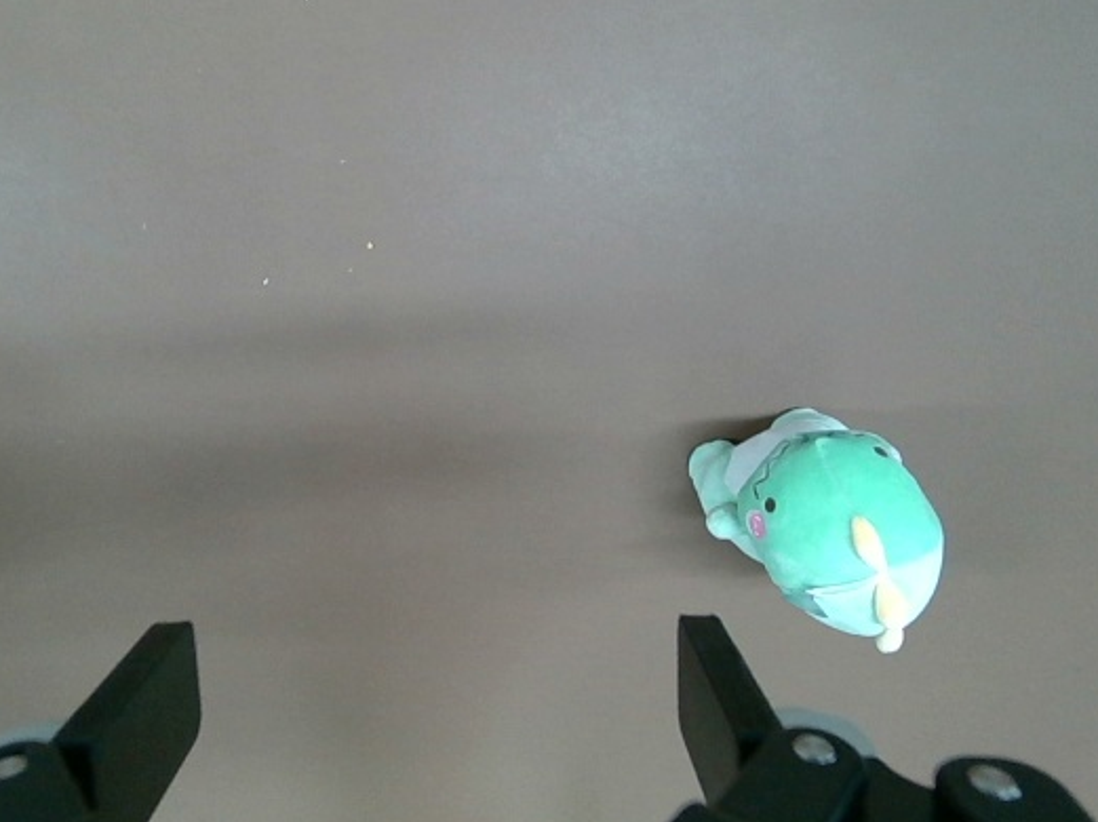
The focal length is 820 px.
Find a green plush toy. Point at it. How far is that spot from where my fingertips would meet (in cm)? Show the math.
Where the fingertips would meet: at (437, 633), depth ≈ 16.4 cm
Green plush toy: at (812, 496), depth ≈ 43.5 cm
Ahead = object depth - fingertip depth = 43.5 - 16.4 = 27.1 cm
Right of the fingertips ≈ 18.2 cm
Down from the fingertips ≈ 2.6 cm
Straight-line distance = sqrt(ahead^2 + right^2 + down^2) = sqrt(27.1^2 + 18.2^2 + 2.6^2) = 32.7 cm
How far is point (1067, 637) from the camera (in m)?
0.617
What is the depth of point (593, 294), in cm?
59.1
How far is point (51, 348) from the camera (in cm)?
61.3
